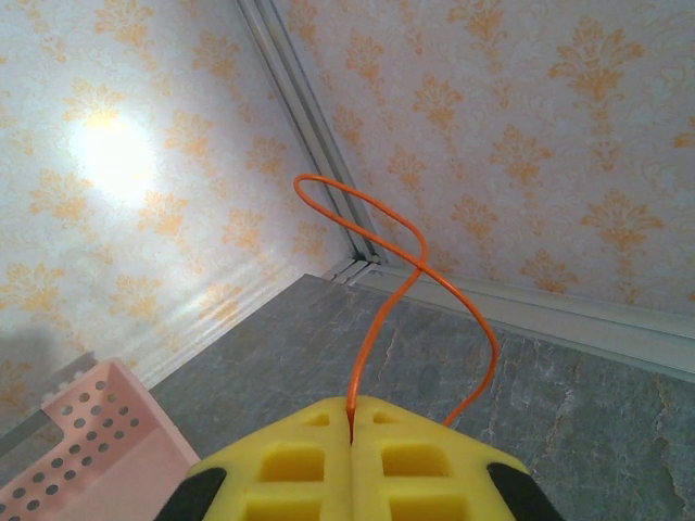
- the spot at column 356, row 323 to the spot at column 433, row 418 depth separation (centimetres): 13.7
- nearer of the spot at column 637, row 198 and the spot at column 155, row 415: spot at column 155, row 415
- the spot at column 95, row 116/the spot at column 618, row 356 closer to camera: spot at column 618, row 356
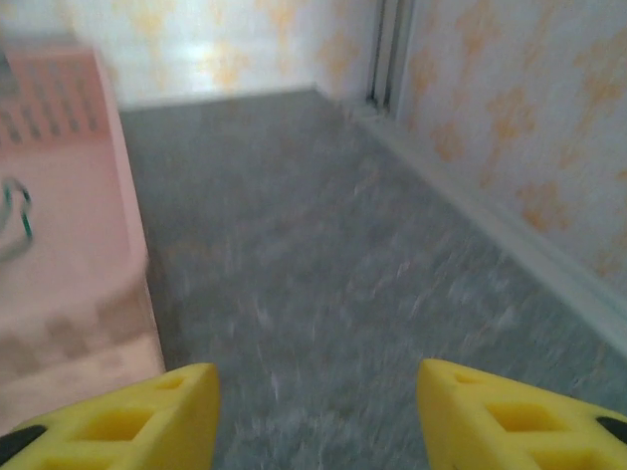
- nearer of the spot at column 11, row 275 and the spot at column 23, row 35: spot at column 11, row 275
- the spot at column 407, row 224/the spot at column 151, row 47 closer to camera: spot at column 407, row 224
